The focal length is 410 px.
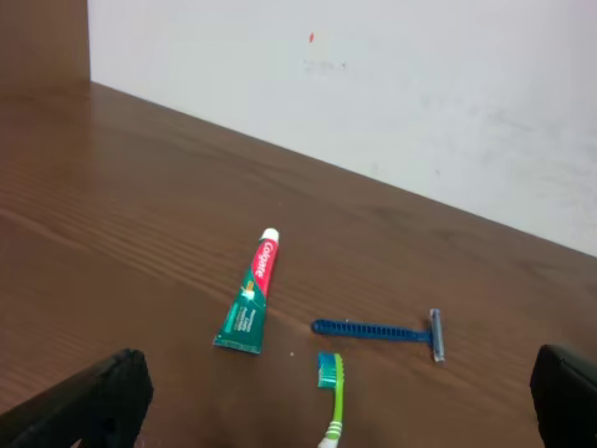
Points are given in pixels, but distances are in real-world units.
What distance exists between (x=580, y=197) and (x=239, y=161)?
0.48 metres

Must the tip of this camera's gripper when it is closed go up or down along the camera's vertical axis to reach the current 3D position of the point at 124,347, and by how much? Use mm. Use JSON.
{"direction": "down", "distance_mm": 51}

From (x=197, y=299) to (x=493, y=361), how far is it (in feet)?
0.86

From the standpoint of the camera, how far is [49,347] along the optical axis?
0.899 feet

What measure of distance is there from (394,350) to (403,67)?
379mm

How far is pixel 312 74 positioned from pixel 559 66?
32.0 cm

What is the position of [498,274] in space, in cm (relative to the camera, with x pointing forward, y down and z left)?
(46.4, 6.0, -23.9)

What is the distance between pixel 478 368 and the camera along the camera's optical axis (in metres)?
0.33

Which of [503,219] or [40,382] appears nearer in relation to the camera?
[40,382]

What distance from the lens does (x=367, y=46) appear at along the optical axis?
0.54m

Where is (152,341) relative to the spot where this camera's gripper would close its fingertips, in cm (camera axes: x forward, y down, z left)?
(19.8, 4.9, 10.9)

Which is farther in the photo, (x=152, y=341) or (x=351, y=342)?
(x=351, y=342)

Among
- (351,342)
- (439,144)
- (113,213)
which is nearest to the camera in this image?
(351,342)

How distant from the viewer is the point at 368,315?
36.0 centimetres

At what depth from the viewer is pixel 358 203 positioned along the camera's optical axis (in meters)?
0.54

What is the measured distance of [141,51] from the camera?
646 millimetres

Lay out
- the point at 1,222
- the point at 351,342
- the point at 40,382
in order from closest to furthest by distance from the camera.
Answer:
the point at 40,382, the point at 351,342, the point at 1,222

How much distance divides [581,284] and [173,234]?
495 millimetres

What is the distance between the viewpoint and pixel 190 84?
2.115 ft

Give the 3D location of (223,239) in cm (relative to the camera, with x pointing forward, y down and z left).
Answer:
(41.2, 1.6, 7.4)

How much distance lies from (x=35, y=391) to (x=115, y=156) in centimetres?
32.5

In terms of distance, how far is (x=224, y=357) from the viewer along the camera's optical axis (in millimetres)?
293

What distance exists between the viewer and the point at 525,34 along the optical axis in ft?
1.54

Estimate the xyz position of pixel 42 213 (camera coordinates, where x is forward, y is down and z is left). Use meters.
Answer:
(0.389, -0.010, 0.234)

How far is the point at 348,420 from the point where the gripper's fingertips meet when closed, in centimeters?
20.3

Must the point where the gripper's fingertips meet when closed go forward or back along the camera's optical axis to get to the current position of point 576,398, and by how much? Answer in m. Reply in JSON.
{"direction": "back", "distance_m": 0.021}
